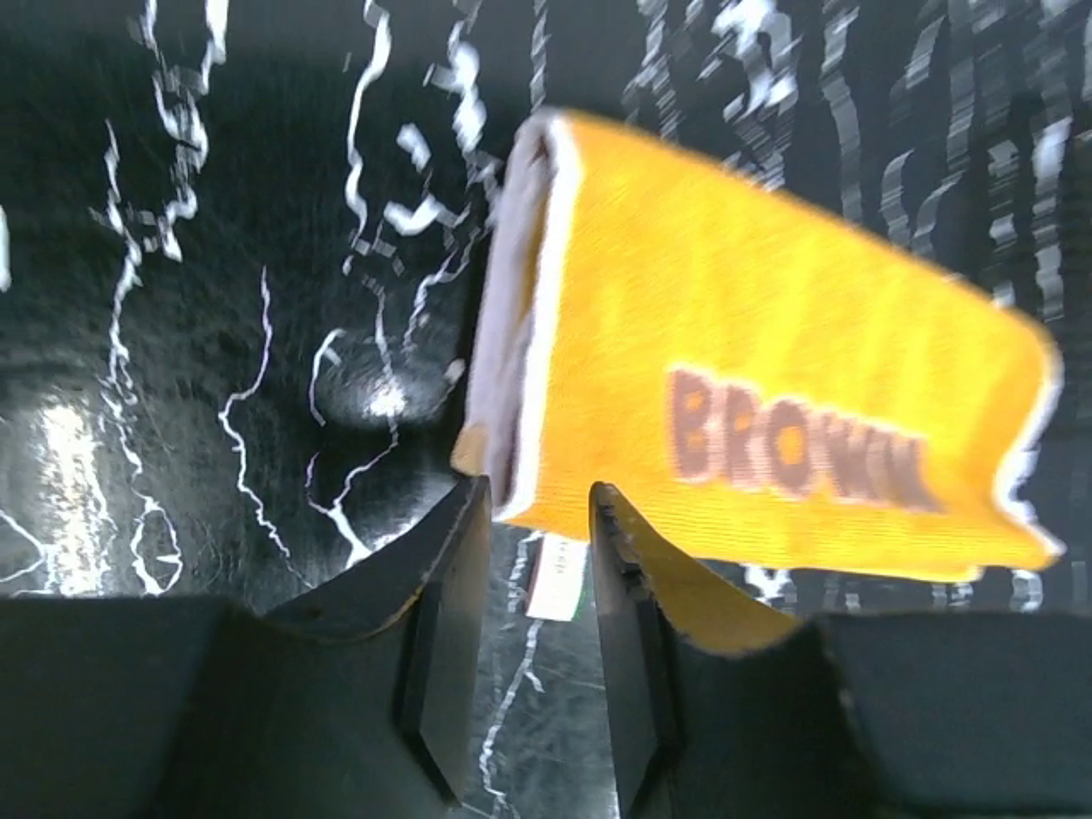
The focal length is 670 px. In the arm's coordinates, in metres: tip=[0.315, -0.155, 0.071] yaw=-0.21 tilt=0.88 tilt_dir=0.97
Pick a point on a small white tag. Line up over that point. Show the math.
Small white tag: pixel (550, 579)
Going straight down, the gripper lands at: (465, 468)
Offset right in the picture ≈ 0.036 m
Offset up in the picture ≈ -0.043 m
Picture right, in the arm's axes = (cos(yaw), sin(yaw)) = (cos(-0.21), sin(-0.21)) = (0.978, -0.208)
Picture up, in the arm's axes = (-sin(yaw), cos(yaw)) = (0.208, 0.978)
Move = offset right × picture right + offset up × picture up = 0.036 × (0.978, -0.208) + (-0.043) × (0.208, 0.978) = (0.026, -0.050) m
Goal = tip + move = (0.315, -0.155) + (0.026, -0.050) = (0.341, -0.205) m
Length of the move = √(0.026² + (-0.050)²) = 0.056 m
Lined up before the move (within 0.02 m)? 0.056 ≥ 0.02, so no
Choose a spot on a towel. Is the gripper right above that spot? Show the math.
Towel: pixel (768, 359)
Going straight down, the gripper lands at: (465, 468)
Offset right in the picture ≈ 0.105 m
Offset up in the picture ≈ 0.034 m
Picture right, in the arm's axes = (cos(yaw), sin(yaw)) = (cos(-0.21), sin(-0.21)) = (0.978, -0.208)
Picture up, in the arm's axes = (-sin(yaw), cos(yaw)) = (0.208, 0.978)
Move = offset right × picture right + offset up × picture up = 0.105 × (0.978, -0.208) + 0.034 × (0.208, 0.978) = (0.110, 0.011) m
Goal = tip + move = (0.315, -0.155) + (0.110, 0.011) = (0.425, -0.144) m
Length of the move = √(0.110² + 0.011²) = 0.111 m
Lined up (within 0.02 m)? 0.111 ≥ 0.02, so no
